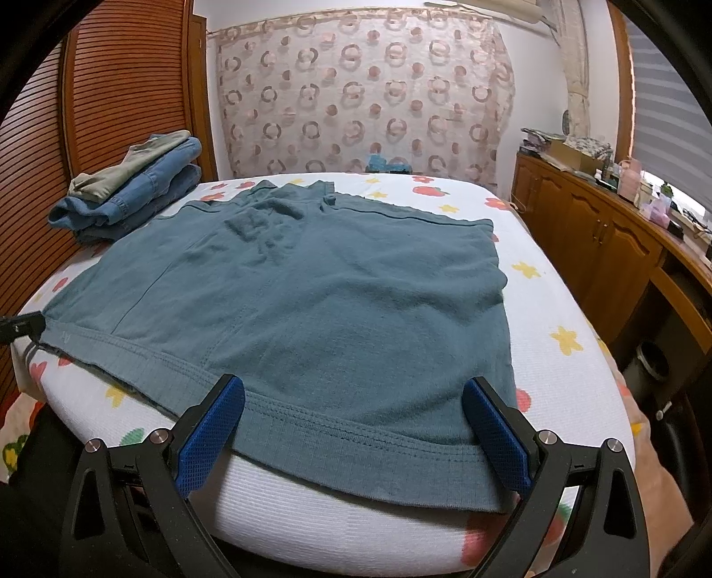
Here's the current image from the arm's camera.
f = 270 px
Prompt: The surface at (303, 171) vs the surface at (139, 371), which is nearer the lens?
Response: surface at (139, 371)

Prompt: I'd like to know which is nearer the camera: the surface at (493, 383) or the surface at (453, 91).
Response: surface at (493, 383)

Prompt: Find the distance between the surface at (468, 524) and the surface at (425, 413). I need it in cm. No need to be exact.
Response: 5

